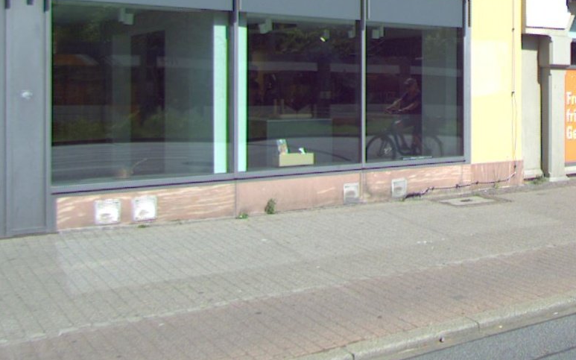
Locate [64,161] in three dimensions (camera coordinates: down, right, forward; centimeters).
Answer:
(-32, -339, 1258)

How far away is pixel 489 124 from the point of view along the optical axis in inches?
420

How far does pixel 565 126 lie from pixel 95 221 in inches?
297

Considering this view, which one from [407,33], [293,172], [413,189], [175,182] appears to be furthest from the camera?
[407,33]

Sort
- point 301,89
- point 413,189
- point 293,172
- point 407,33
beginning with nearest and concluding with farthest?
point 293,172, point 413,189, point 407,33, point 301,89

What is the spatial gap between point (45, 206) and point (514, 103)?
21.6 feet

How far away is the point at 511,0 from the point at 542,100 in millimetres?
1754

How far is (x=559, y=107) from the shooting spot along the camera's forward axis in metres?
11.4

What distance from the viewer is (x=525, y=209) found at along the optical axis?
29.3 ft

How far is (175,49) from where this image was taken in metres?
9.88

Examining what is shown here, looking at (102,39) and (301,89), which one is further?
(301,89)

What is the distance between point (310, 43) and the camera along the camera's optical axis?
1514 cm

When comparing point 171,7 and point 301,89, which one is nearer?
point 171,7

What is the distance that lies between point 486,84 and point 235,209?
423 cm

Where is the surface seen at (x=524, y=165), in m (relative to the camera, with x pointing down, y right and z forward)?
(-0.18, 3.73, 11.35)

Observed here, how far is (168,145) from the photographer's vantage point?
1016 centimetres

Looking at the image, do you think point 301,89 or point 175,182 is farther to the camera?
point 301,89

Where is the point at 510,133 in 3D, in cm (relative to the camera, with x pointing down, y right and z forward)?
(-65, 335, 1086)

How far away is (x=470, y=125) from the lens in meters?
10.3

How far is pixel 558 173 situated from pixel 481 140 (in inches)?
72.6

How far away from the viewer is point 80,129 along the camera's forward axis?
12630 mm

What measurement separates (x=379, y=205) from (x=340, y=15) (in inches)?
91.8

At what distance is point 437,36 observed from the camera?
10918 mm
